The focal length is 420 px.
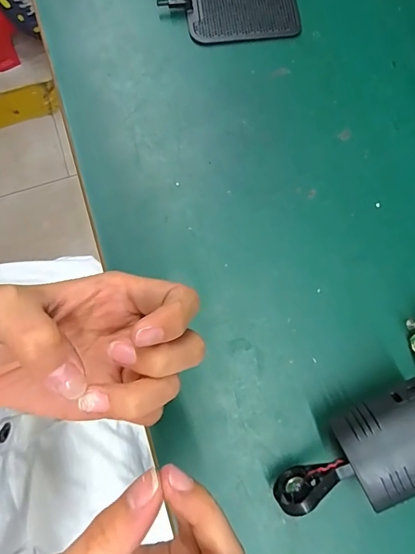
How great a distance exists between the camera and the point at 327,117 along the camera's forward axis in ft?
1.132

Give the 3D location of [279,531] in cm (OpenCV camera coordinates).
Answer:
(4.6, 16.3, 30.4)

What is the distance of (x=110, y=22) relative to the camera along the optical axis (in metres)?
0.343

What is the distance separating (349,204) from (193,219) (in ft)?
0.408

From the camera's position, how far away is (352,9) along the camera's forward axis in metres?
0.361

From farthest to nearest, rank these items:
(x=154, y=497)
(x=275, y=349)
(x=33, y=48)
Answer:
(x=33, y=48) > (x=275, y=349) > (x=154, y=497)

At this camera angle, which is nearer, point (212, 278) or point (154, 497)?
point (154, 497)

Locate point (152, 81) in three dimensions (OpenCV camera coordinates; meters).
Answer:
(-0.046, -0.167, 0.338)

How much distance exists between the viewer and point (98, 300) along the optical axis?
0.657ft

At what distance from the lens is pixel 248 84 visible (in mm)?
344

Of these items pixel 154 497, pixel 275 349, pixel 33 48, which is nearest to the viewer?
pixel 154 497

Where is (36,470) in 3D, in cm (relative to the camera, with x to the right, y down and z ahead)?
(-13.0, 14.3, 33.7)

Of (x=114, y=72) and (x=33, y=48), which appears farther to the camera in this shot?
(x=33, y=48)

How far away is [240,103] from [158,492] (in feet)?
0.943

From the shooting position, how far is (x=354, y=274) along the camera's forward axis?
325mm

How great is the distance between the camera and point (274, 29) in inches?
13.68

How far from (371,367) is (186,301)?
0.190 m

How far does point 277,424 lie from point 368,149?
0.225 meters

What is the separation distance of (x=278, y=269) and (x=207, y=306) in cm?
6.1

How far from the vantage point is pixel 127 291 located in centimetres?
20.0

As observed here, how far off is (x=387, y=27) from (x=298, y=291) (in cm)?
25.6

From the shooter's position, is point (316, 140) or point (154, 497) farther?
point (316, 140)

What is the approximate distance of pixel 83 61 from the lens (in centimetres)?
33.6
